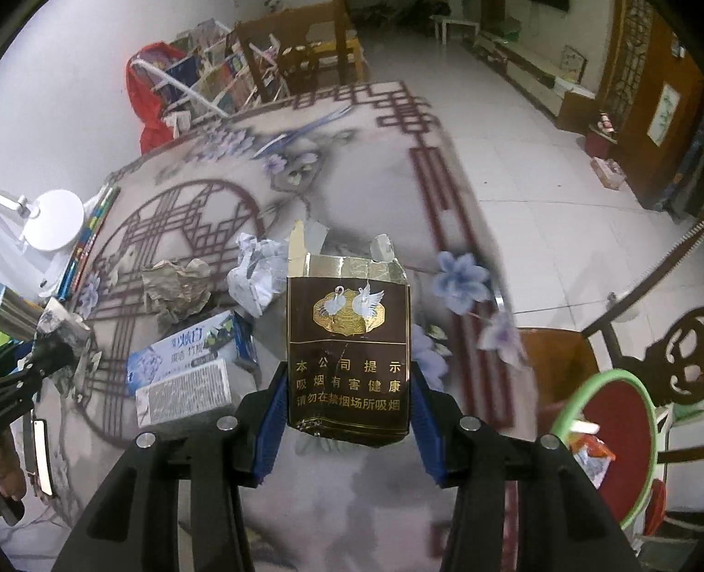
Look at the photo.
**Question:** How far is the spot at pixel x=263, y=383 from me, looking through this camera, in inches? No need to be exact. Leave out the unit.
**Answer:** 9

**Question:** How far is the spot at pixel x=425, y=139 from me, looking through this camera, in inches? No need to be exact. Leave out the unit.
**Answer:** 14

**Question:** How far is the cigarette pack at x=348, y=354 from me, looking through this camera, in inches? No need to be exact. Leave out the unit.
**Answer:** 4

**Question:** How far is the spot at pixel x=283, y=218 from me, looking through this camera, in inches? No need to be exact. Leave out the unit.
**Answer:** 13

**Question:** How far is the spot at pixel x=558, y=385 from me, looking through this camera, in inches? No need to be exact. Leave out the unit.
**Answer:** 18

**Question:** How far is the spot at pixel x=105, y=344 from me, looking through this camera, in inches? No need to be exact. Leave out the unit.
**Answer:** 11

